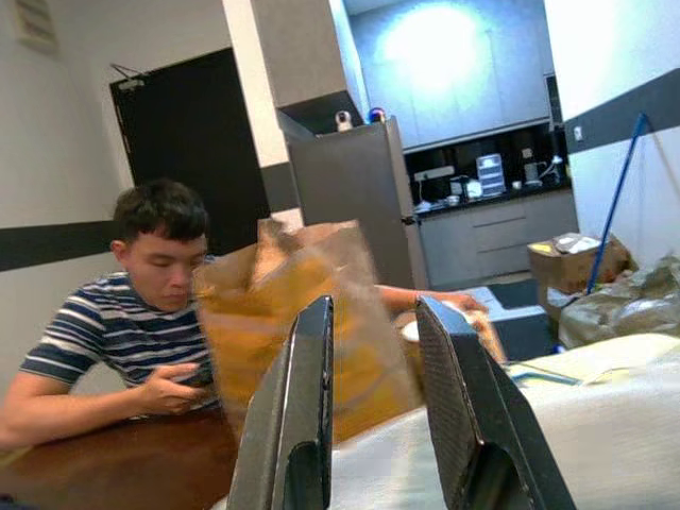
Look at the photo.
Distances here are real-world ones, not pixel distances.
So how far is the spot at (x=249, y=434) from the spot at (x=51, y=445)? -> 904mm
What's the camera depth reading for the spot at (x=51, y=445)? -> 773mm
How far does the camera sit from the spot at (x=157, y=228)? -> 836mm
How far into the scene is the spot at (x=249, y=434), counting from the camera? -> 70mm
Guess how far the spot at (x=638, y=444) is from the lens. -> 139mm
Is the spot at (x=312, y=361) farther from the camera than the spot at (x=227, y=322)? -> no
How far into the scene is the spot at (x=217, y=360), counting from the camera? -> 423mm
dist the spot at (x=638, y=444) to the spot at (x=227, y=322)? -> 325mm
